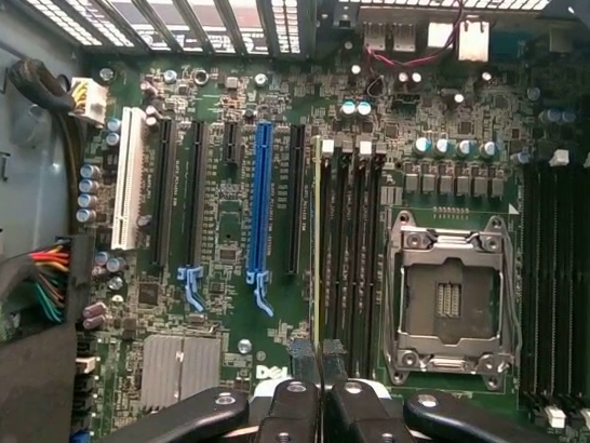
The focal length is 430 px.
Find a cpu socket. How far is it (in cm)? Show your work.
Position in the image: (450, 292)
Edges: (448, 372), (456, 230)
Size in pixels = √((456 - 448)² + (372 - 230)²) = 142 px
True size ≈ 8.3 cm
Depth = focal length × true size / size in pixels = 430 × 8.3 / 142 = 25.1 cm
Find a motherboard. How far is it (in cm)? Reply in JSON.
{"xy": [271, 204], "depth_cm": 26.4}
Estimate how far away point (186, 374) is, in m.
0.25
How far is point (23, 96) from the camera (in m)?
0.22
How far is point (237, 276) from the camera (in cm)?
26.1
